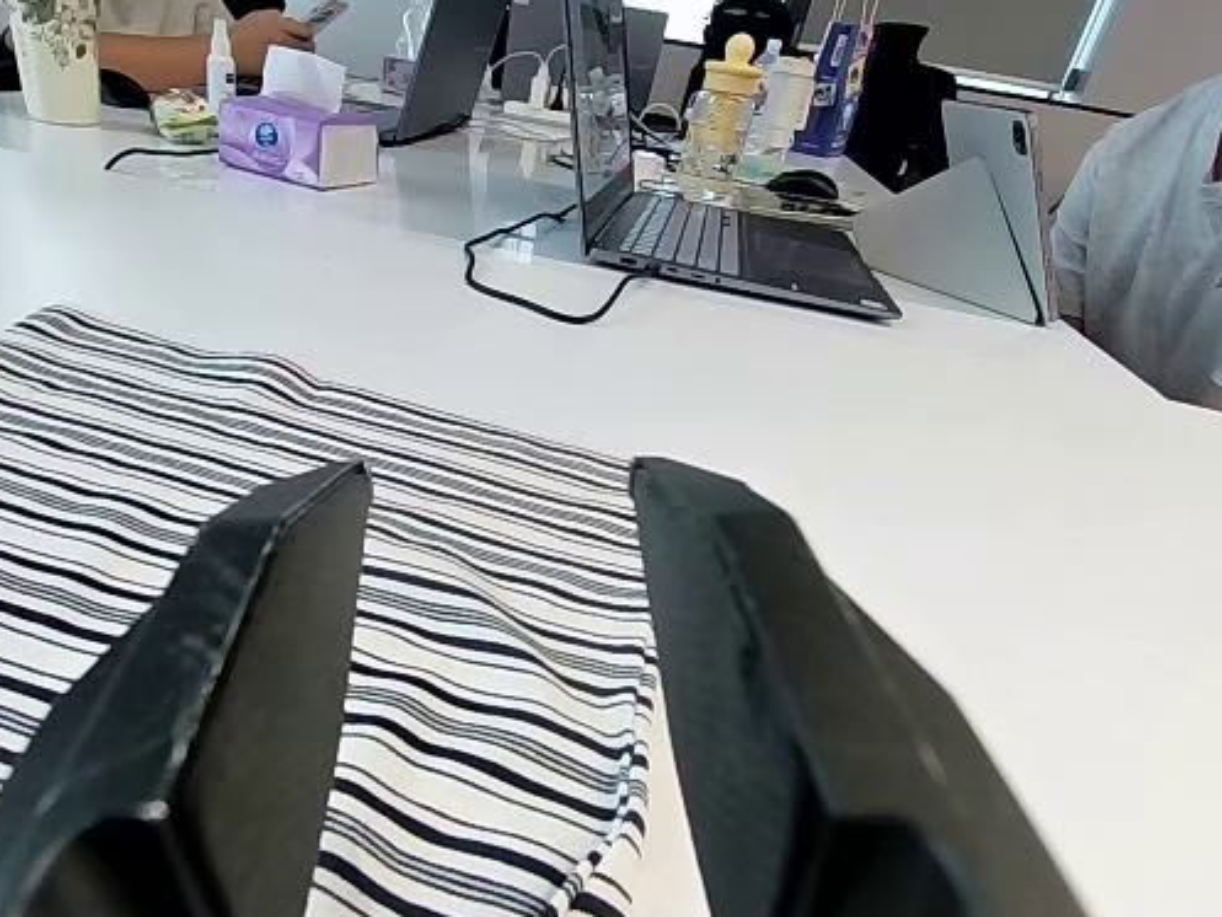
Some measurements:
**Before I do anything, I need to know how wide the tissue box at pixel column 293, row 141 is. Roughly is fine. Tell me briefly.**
About 0.07 metres, judging by the image.

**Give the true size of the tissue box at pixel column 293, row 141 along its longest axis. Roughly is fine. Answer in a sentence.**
It's 0.15 metres long.

